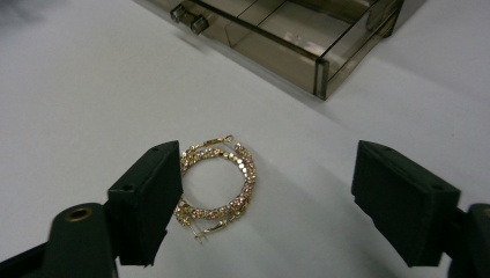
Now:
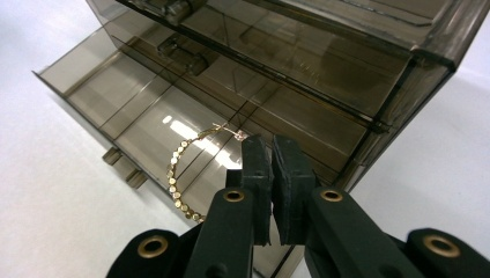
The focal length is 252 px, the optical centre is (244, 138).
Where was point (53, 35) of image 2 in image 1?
out of view
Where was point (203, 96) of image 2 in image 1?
out of view
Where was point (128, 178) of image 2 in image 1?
[192, 23]
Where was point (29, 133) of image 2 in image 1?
[106, 17]
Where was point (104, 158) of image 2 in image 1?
[171, 12]
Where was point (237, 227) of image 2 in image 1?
on the gripper
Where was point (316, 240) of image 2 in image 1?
on the gripper
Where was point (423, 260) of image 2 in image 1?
on the gripper
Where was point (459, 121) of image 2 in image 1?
out of view
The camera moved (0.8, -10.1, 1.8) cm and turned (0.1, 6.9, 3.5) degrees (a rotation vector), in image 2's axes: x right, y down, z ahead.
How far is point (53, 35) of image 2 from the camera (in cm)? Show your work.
Same point in image 1: out of view, so can't triangulate
Depth by eye: about 26.4 cm
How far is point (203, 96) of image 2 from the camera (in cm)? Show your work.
Same point in image 1: out of view, so can't triangulate
Depth by eye: about 18.3 cm
